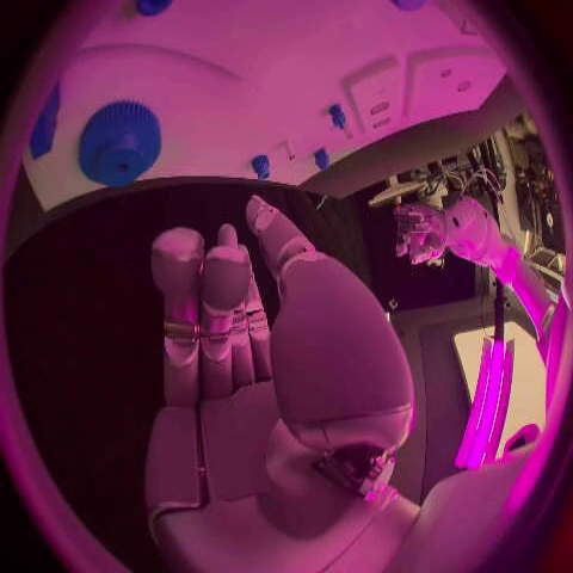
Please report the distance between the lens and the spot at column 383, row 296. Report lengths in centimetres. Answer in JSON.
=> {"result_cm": 256.6}
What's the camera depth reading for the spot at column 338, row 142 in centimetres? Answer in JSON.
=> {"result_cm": 19.9}
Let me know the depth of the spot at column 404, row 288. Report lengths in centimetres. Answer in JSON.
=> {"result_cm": 225.4}
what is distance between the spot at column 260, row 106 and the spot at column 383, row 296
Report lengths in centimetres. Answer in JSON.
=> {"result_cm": 310.1}
